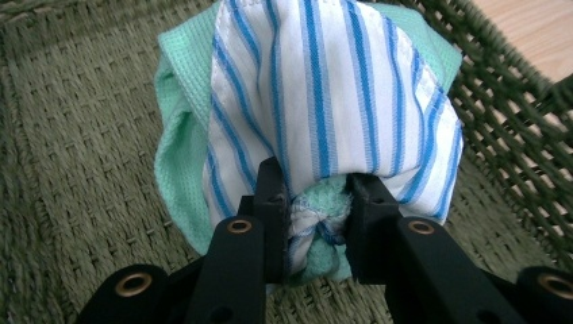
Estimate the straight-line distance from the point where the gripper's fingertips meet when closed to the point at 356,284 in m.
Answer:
0.086

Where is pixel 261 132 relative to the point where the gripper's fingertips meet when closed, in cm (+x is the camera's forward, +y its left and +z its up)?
(-1.6, 1.8, 1.7)

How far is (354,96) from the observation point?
84mm

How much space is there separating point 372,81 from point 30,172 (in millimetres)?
210

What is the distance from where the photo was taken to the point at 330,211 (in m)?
0.087

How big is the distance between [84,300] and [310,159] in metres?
0.158

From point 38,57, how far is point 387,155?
0.830 ft

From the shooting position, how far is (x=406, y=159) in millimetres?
88

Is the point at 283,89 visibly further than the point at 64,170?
No

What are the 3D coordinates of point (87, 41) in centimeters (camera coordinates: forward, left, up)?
(21.6, 14.8, 9.0)

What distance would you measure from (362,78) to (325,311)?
0.432 feet

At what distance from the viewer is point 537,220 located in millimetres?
173

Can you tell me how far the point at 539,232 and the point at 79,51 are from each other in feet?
1.083

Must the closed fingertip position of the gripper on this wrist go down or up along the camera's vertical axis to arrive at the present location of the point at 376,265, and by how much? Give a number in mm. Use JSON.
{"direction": "down", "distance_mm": 20}

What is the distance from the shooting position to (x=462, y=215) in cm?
18.2

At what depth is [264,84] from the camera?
0.296ft

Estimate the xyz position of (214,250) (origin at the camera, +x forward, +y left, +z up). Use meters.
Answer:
(0.062, 0.015, -0.019)

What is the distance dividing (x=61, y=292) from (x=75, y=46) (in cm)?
16.9

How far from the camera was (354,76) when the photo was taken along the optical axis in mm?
84

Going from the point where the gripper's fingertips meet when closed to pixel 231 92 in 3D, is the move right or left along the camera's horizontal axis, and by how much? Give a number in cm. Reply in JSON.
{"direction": "left", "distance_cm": 2.8}

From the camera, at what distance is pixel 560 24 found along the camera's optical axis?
0.243m

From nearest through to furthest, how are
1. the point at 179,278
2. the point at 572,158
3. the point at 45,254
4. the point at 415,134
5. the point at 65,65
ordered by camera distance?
the point at 179,278 < the point at 415,134 < the point at 572,158 < the point at 45,254 < the point at 65,65

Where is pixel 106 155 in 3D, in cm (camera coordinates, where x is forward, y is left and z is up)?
(18.7, 11.6, 0.4)

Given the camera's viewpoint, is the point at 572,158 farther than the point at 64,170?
No

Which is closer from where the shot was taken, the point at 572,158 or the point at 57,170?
the point at 572,158

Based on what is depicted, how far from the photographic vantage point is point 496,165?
0.598ft

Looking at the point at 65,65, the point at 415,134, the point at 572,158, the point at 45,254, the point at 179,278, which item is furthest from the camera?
the point at 65,65
